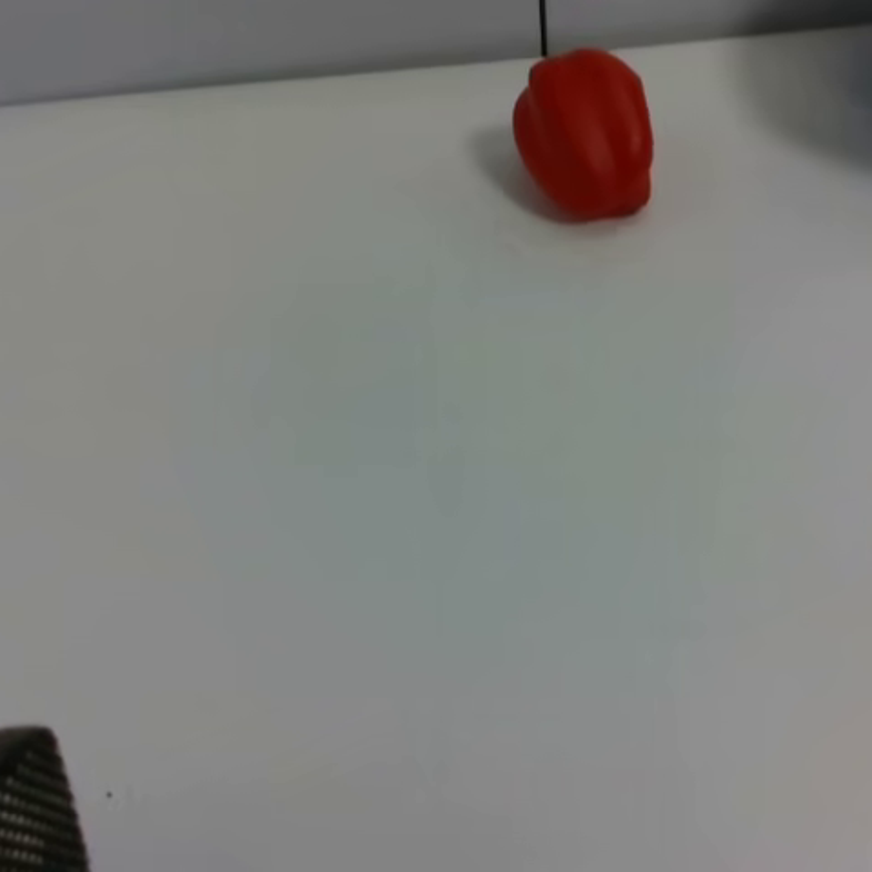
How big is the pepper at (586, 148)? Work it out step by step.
Actual size ≈ 8.5 cm
Endpoints: (567, 54), (600, 217)
Size in the image = √((600 - 567)² + (217 - 54)²) = 166 px
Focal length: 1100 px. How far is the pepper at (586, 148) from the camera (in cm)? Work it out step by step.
Depth = focal length × actual size / size in the image = 1100 × 8.5 / 166 = 56.3 cm
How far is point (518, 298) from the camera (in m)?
0.529
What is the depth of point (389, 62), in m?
0.691
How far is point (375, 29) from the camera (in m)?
0.676
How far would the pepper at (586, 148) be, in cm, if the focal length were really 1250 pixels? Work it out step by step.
Depth = focal length × actual size / size in the image = 1250 × 8.5 / 166 = 64.0 cm
